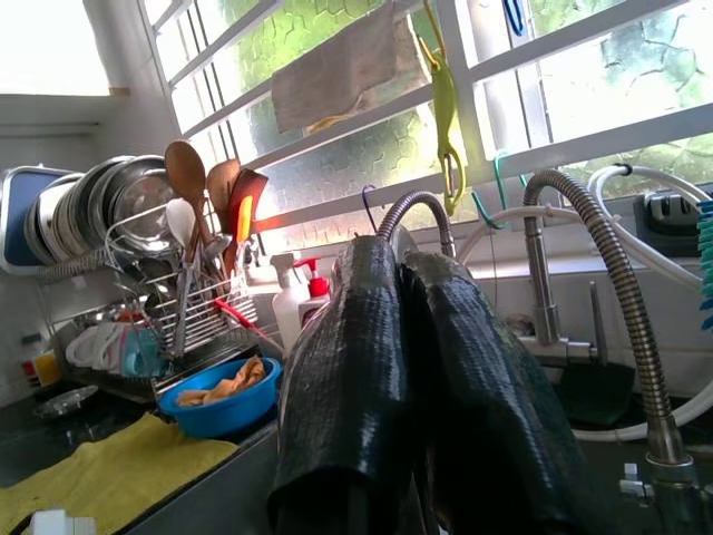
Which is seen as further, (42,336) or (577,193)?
(42,336)

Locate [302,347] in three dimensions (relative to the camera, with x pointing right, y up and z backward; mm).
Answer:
(-8, -12, -65)

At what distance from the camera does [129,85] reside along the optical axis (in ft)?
3.154

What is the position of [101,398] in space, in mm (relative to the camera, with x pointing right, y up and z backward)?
(-502, -267, -870)

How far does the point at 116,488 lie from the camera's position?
517 millimetres

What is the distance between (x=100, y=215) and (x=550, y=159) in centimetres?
69.2

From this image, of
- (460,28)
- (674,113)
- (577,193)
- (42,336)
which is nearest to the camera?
(577,193)

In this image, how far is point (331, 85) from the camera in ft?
2.013

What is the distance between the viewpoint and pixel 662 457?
26.8 centimetres

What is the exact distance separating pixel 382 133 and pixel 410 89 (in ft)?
0.322

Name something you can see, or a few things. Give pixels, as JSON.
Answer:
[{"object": "barred window", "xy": [321, 205]}, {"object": "wire rack", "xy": [168, 289]}]

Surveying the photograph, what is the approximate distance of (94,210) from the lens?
0.746 metres

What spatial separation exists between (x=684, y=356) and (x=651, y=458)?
16.4 centimetres

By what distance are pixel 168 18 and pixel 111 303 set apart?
697 millimetres

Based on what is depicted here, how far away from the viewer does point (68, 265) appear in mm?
945

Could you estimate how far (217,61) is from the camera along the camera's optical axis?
32.99 inches

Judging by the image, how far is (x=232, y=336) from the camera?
82.4 centimetres

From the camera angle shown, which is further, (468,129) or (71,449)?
(71,449)
